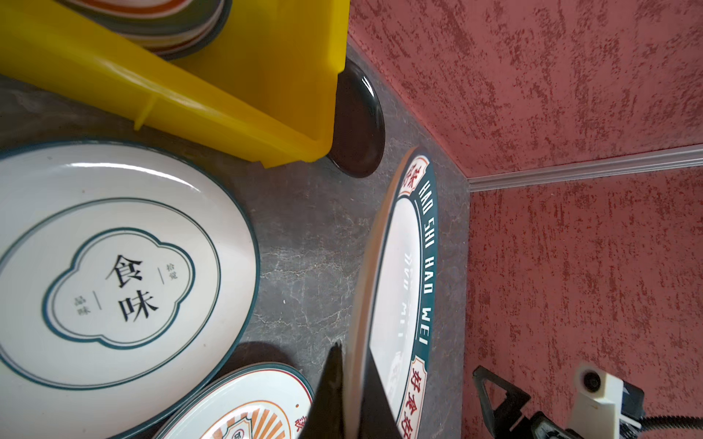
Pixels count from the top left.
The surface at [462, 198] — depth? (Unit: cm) 71 centimetres from the camera.
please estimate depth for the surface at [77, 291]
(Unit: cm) Around 15 centimetres.
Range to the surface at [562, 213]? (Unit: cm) The camera is 67 centimetres from the surface at [562, 213].
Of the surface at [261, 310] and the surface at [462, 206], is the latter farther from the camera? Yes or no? Yes
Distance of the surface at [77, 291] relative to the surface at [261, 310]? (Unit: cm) About 13 centimetres, straight-line.
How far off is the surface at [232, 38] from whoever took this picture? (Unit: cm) Looks like 23 centimetres.
